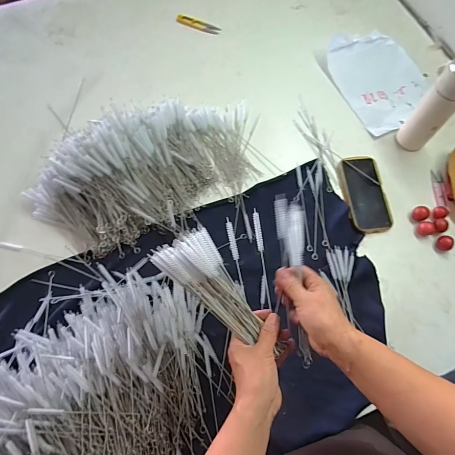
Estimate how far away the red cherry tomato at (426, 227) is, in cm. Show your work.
Opposite edges: (415, 229), (435, 229)
Physical size parallel to the image plane: about 4.1 cm
Apparent size = 435 - 415 = 20 px
Focal length: about 330 px
Depth = focal length * physical size / apparent size = 330 * 4.1 / 20 = 67.6 cm
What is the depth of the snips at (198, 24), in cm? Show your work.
Opposite edges: (176, 17), (219, 32)
Physical size parallel to the image plane: about 12.1 cm
Apparent size = sqrt((219 - 176)^2 + (32 - 17)^2) = 46 px
Depth = focal length * physical size / apparent size = 330 * 12.1 / 46 = 86.8 cm
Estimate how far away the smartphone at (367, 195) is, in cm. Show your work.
Opposite edges: (352, 157), (375, 233)
Physical size parallel to the image plane: about 16.9 cm
Apparent size = sqrt((375 - 352)^2 + (233 - 157)^2) = 79 px
Depth = focal length * physical size / apparent size = 330 * 16.9 / 79 = 70.6 cm
